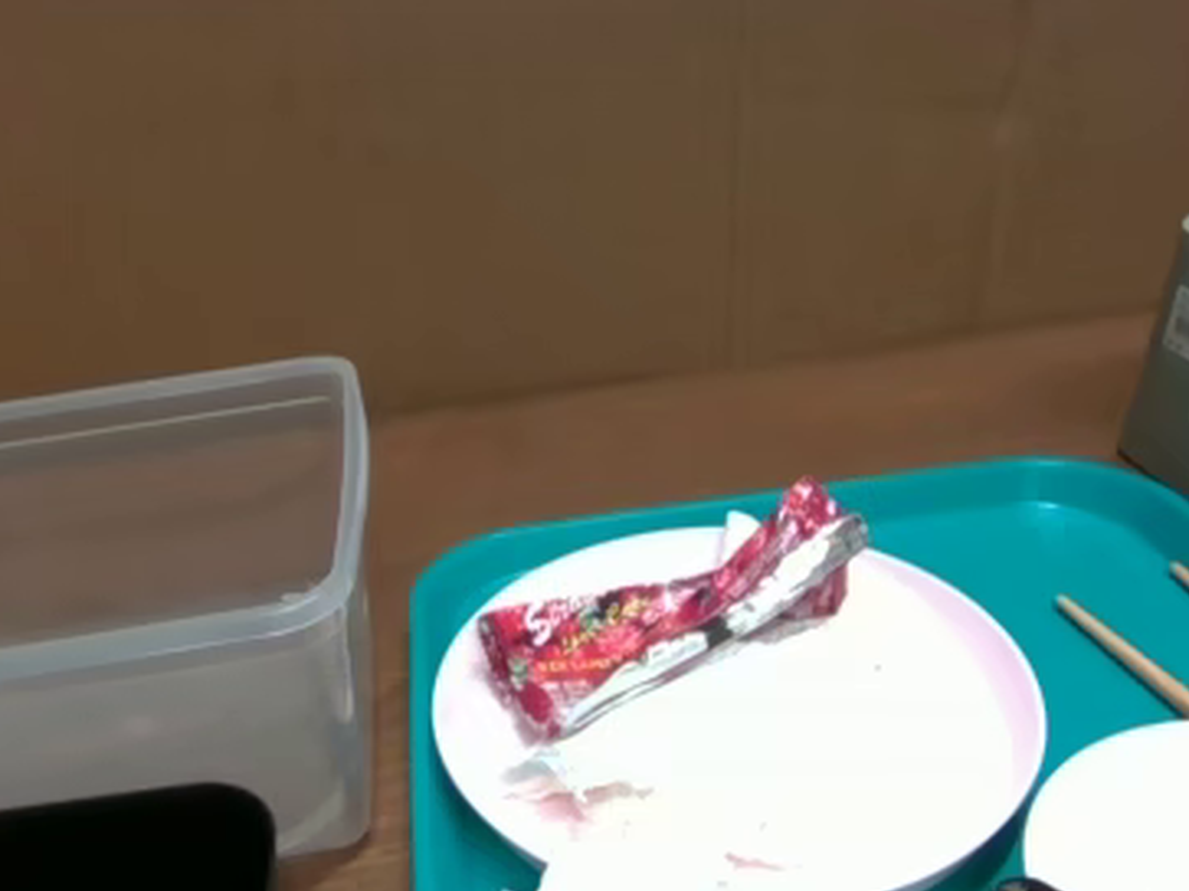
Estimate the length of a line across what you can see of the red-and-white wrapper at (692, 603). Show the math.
Actual size ≈ 14.1 cm
Endpoints: (495, 685), (867, 531)
Size in the image = √((867 − 495)² + (685 − 531)²) = 403 px
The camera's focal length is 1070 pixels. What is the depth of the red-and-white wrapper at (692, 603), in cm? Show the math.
Depth = focal length × actual size ÷ size in the image = 1070 × 14.1 ÷ 403 = 37.4 cm
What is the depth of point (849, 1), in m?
0.519
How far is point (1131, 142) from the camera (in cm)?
56.1
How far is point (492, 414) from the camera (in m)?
0.606
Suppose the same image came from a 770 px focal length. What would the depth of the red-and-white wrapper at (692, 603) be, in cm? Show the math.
Depth = focal length × actual size ÷ size in the image = 770 × 14.1 ÷ 403 = 26.9 cm
